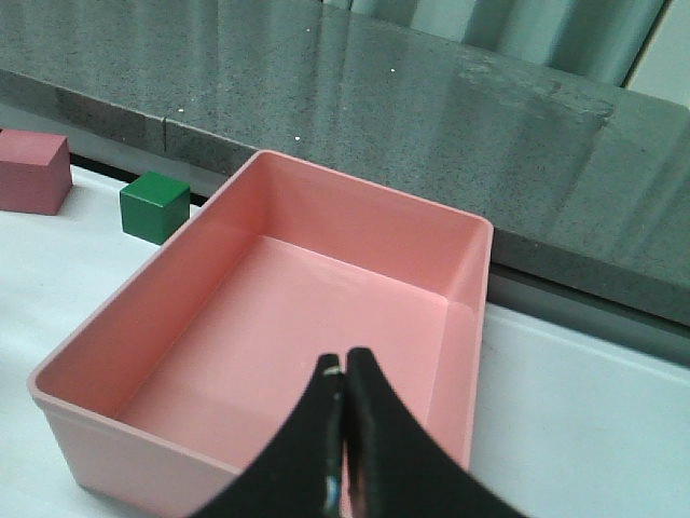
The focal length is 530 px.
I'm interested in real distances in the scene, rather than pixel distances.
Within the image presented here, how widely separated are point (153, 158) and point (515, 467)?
459 mm

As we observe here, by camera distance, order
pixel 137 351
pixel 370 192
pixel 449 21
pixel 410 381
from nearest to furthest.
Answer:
pixel 137 351
pixel 410 381
pixel 370 192
pixel 449 21

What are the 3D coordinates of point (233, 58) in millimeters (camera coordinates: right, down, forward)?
(-157, -256, 718)

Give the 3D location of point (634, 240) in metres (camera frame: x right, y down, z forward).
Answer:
(0.283, -0.008, 0.527)

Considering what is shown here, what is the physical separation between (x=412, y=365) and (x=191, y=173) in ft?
1.012

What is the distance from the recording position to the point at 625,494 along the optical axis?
1.325ft

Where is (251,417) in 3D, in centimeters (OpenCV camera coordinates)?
(-7.2, 12.5, 39.0)

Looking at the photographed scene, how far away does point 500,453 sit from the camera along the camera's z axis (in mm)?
413

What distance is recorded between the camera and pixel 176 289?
41.1 cm

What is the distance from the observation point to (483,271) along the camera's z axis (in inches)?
17.07

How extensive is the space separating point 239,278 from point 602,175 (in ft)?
1.471

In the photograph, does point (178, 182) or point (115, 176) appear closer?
point (178, 182)

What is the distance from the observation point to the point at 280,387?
16.34 inches

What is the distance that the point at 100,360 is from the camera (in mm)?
338

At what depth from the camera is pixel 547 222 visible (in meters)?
0.524

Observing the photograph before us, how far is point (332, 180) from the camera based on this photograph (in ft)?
1.662

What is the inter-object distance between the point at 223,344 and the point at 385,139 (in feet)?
1.008

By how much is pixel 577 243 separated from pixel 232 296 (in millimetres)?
327

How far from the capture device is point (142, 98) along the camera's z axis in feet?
1.871

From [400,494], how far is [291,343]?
1.301 ft

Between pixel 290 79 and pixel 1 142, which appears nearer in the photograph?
pixel 1 142

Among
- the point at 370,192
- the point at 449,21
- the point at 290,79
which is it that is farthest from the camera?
the point at 449,21
